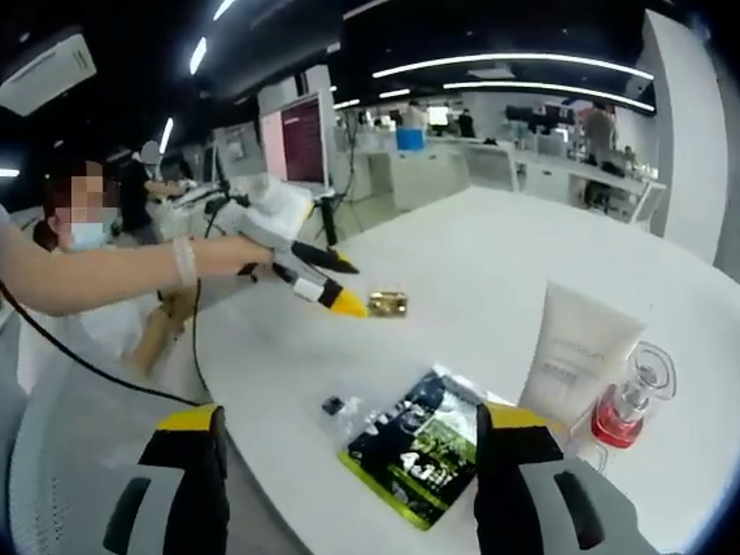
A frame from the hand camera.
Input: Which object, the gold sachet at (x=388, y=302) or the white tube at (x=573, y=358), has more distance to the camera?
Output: The gold sachet
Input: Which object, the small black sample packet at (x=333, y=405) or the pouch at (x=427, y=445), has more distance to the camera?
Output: The small black sample packet
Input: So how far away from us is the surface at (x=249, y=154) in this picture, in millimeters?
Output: 4196 mm
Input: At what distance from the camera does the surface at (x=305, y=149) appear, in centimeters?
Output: 60.8 cm
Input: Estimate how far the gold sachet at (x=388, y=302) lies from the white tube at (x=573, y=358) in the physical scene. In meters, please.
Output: 0.341 m
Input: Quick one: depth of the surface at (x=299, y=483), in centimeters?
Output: 20.0 cm
